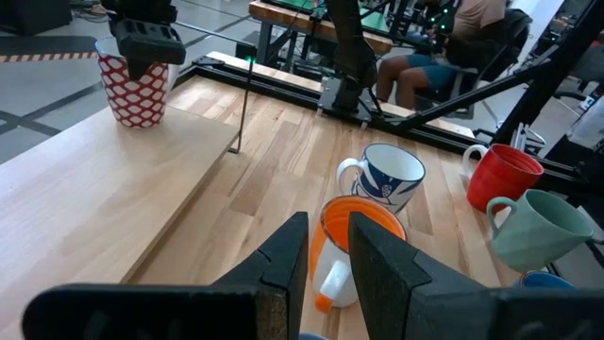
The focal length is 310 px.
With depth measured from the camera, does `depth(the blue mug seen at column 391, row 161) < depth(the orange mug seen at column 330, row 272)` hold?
no
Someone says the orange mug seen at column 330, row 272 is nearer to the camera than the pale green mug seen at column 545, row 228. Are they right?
yes
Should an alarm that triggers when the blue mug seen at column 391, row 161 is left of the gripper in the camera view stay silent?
yes
